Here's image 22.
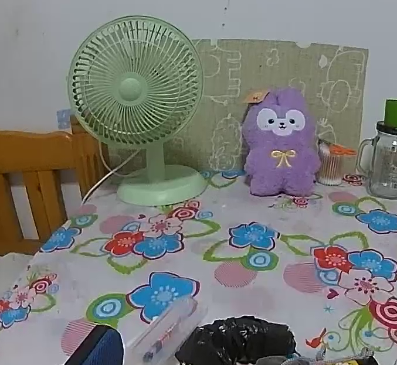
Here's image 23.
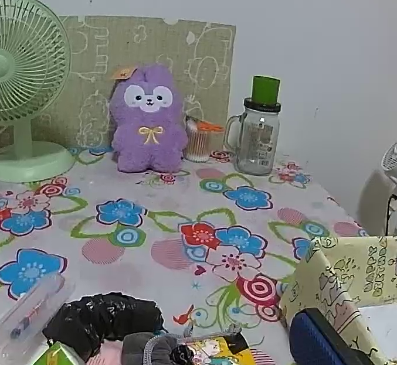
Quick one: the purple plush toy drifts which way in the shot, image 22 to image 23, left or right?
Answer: Left
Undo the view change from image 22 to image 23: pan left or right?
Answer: Left
